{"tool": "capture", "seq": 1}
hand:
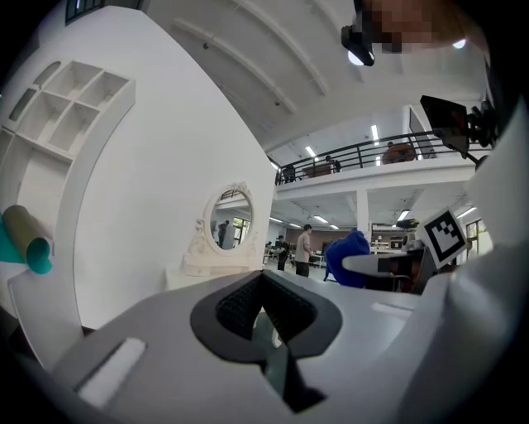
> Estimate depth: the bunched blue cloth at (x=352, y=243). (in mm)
164 millimetres
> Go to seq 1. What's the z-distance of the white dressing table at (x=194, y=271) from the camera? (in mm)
754 millimetres
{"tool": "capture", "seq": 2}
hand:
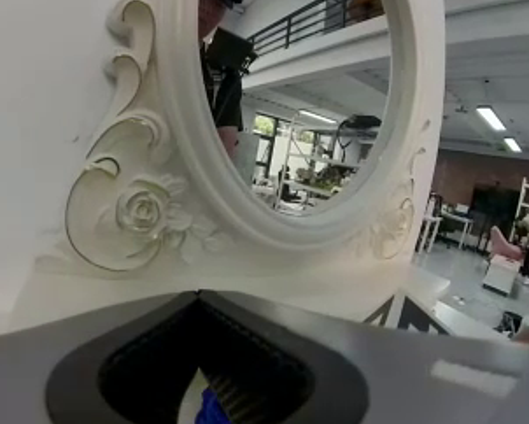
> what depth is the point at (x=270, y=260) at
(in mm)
409 millimetres
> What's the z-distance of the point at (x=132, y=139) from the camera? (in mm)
247 millimetres
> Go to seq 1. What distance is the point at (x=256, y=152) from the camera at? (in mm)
1434 millimetres
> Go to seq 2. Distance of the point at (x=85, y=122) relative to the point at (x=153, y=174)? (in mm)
105 millimetres
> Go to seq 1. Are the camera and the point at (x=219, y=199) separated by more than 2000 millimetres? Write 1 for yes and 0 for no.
0
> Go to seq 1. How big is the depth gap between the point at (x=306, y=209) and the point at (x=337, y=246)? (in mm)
4793 millimetres
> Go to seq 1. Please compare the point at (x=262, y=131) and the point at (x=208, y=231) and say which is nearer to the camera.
the point at (x=208, y=231)
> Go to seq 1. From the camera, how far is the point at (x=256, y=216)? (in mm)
1329 millimetres
